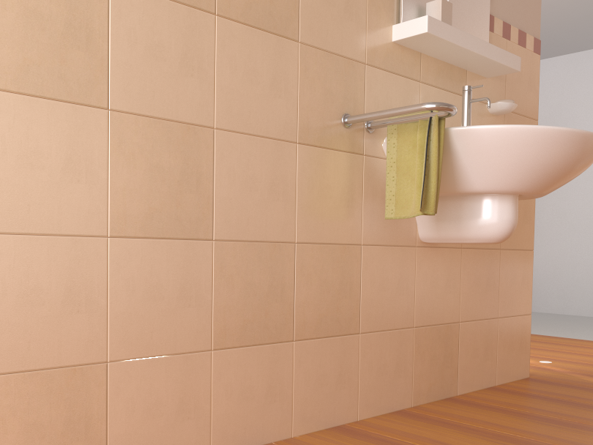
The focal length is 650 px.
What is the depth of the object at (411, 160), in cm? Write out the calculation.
Opposite edges: (413, 121), (412, 217)
Actual size ≈ 27.0 cm
Size in pixels = sqrt((413 - 412)^2 + (217 - 121)^2) = 96 px
Distance from the camera = focal length * actual size / size in pixels = 650 * 27.0 / 96 = 182.8 cm
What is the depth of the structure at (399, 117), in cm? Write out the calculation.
Opposite edges: (343, 125), (457, 109)
Actual size ≈ 31.6 cm
Size in pixels = sqrt((457 - 343)^2 + (125 - 109)^2) = 115 px
Distance from the camera = focal length * actual size / size in pixels = 650 * 31.6 / 115 = 178.6 cm
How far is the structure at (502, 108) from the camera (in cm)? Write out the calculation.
Opposite edges: (487, 110), (517, 104)
Actual size ≈ 11.1 cm
Size in pixels = sqrt((517 - 487)^2 + (110 - 104)^2) = 31 px
Distance from the camera = focal length * actual size / size in pixels = 650 * 11.1 / 31 = 232.7 cm
